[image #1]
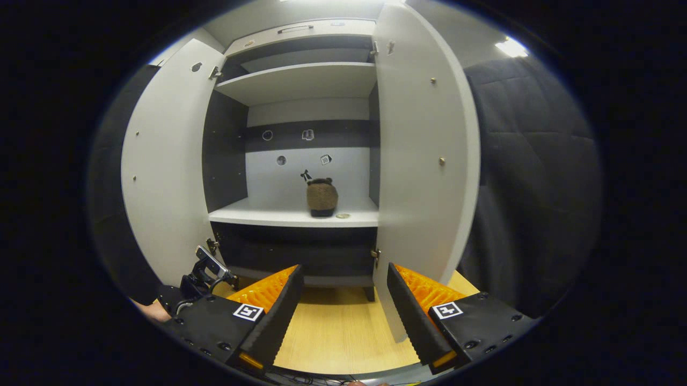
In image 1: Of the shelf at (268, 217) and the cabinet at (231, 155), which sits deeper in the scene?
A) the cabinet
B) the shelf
A
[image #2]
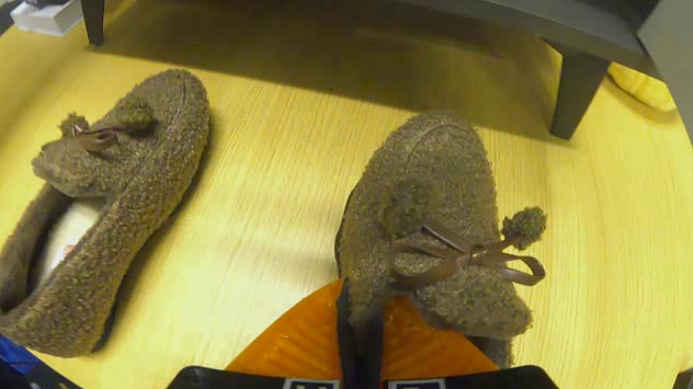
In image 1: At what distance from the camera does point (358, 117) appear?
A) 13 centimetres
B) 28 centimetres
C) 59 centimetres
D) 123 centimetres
C
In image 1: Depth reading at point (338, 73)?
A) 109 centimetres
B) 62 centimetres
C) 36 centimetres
C
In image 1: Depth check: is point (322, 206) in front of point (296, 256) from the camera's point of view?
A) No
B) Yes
B
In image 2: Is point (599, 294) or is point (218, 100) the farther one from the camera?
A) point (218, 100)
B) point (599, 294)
A
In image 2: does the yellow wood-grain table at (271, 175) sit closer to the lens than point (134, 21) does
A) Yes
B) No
A
